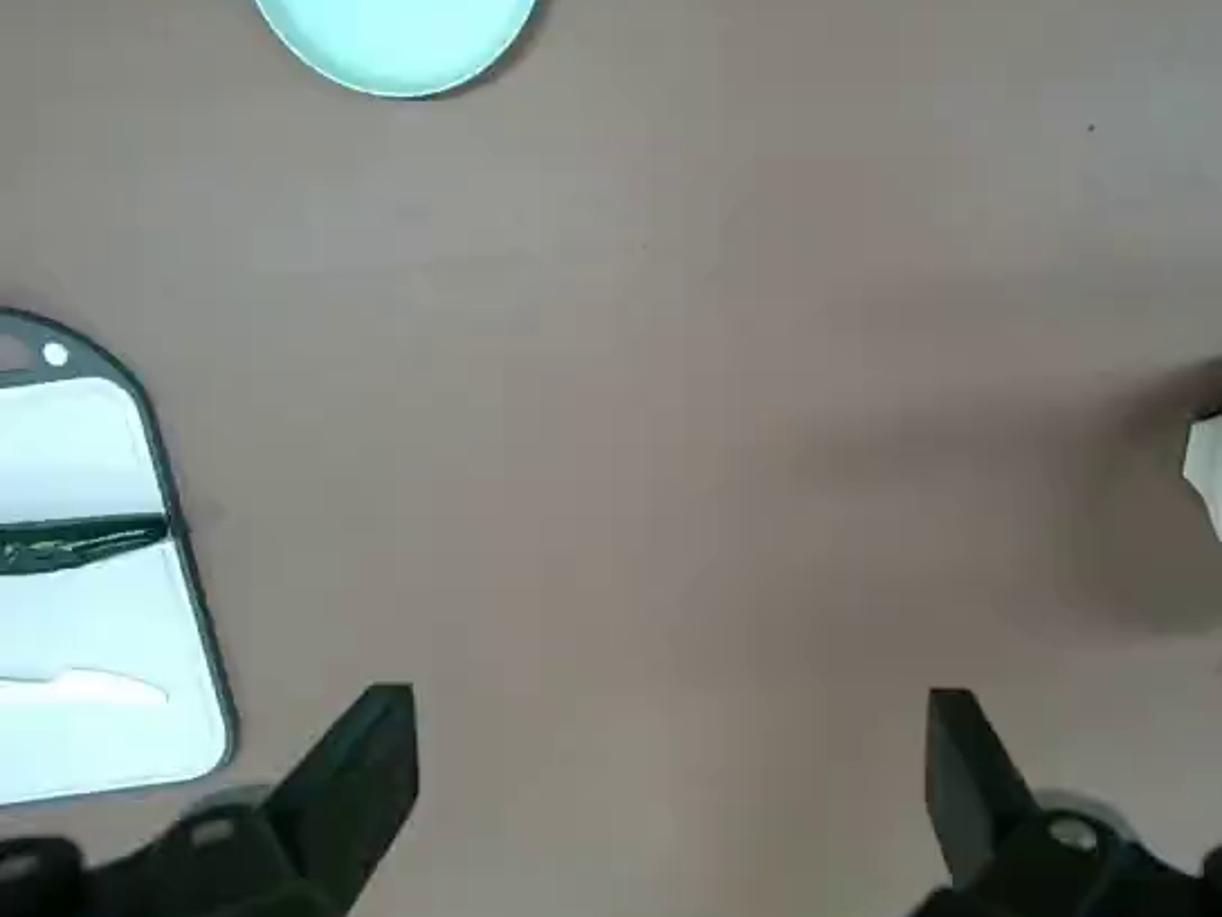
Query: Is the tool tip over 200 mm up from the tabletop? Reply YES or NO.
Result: YES.
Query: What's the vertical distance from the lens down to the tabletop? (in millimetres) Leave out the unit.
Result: 559
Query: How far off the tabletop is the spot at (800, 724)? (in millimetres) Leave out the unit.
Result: 0
